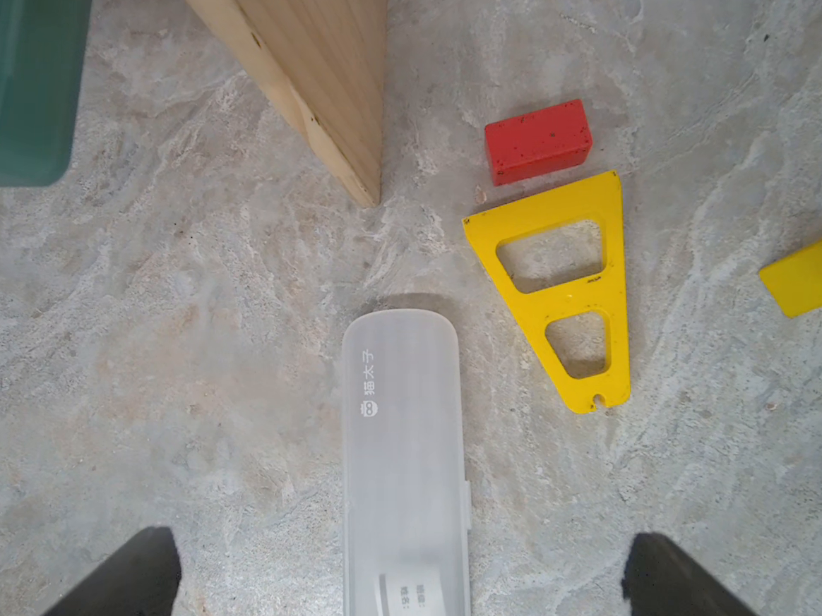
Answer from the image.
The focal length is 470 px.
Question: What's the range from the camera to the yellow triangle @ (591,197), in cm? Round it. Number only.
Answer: 29

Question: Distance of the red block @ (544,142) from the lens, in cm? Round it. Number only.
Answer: 29

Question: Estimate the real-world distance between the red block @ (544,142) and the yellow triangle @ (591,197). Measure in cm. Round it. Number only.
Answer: 4

